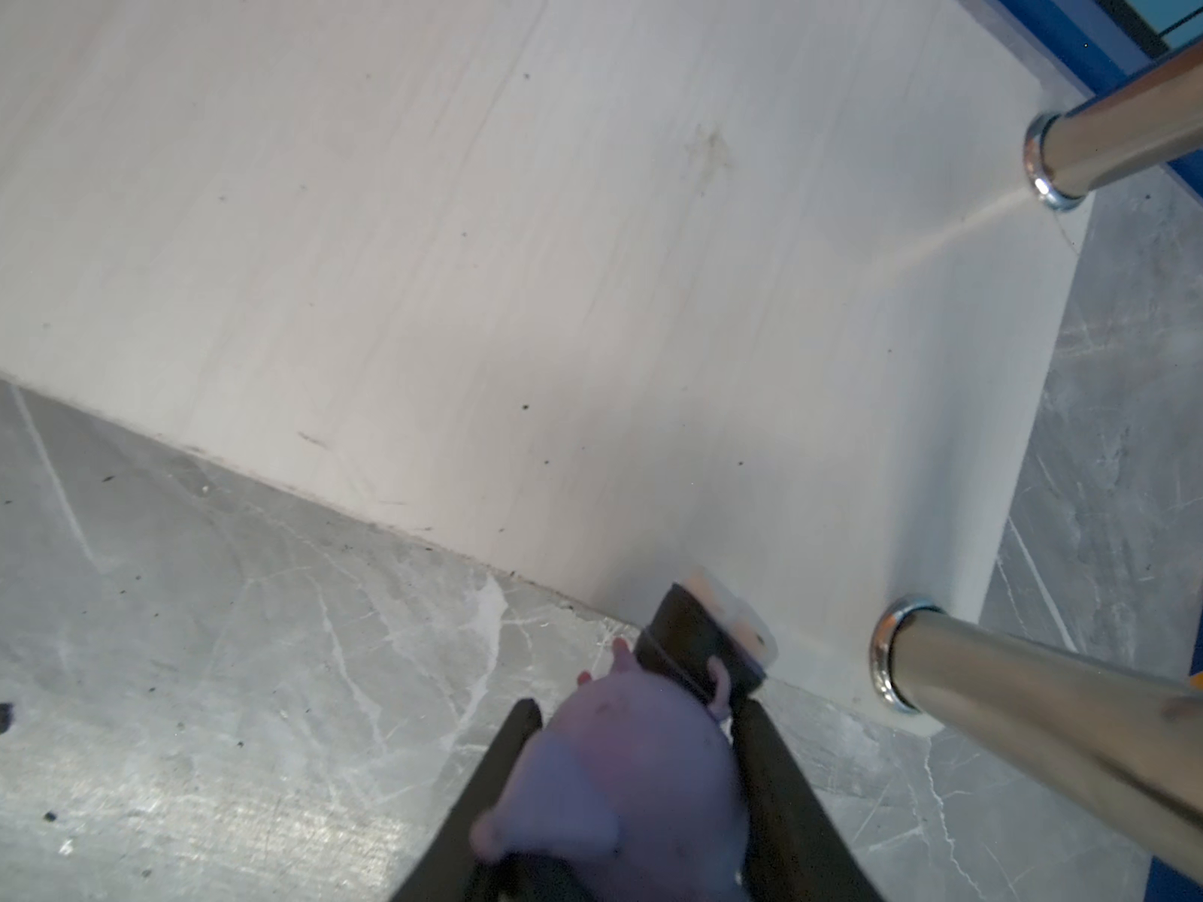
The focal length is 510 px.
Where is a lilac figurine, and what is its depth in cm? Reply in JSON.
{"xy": [622, 797], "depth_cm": 6.8}
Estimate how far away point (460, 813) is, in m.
0.07
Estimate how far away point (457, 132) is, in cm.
11.1
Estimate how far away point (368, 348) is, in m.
0.10
